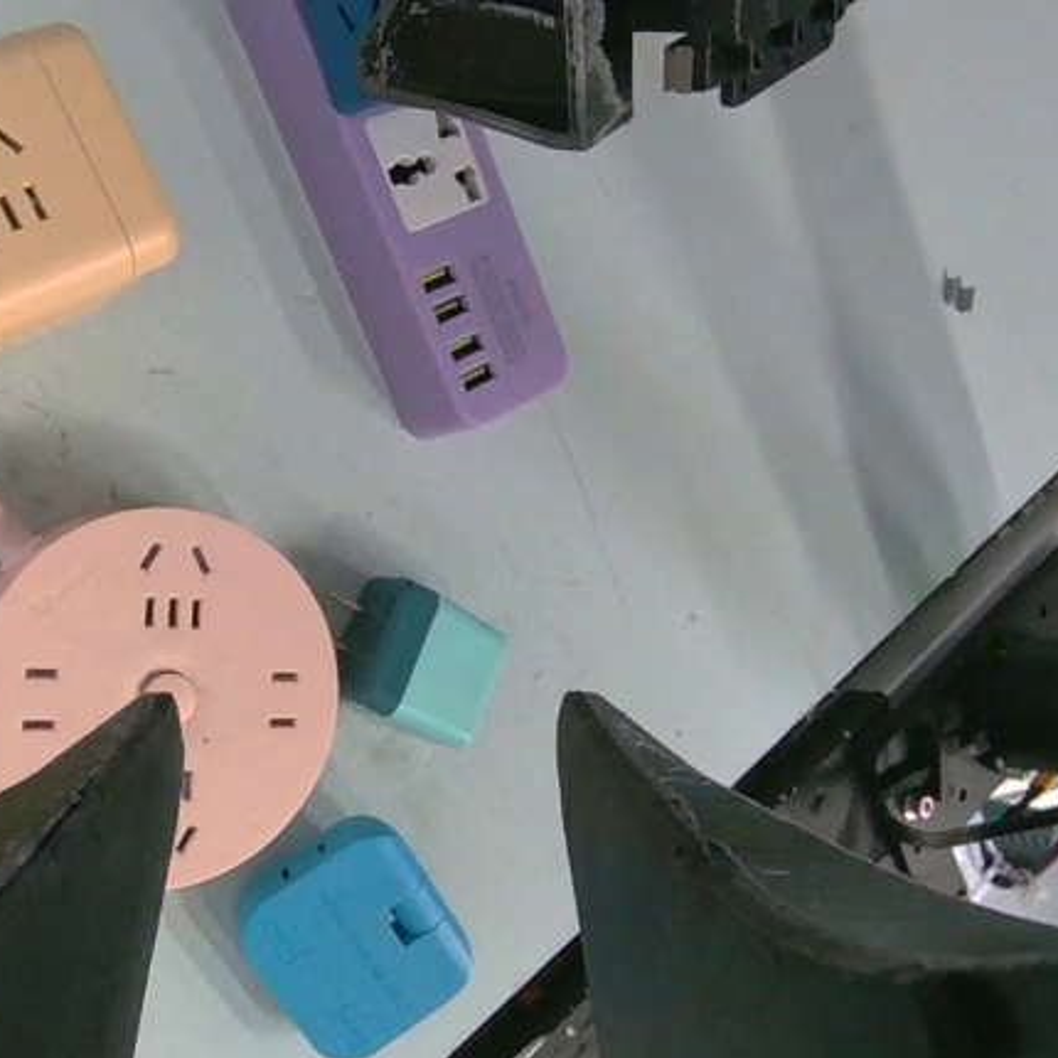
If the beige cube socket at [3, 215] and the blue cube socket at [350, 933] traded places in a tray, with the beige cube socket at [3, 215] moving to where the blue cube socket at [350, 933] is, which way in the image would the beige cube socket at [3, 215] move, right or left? Right
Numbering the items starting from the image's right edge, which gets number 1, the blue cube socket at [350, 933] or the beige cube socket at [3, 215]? The blue cube socket
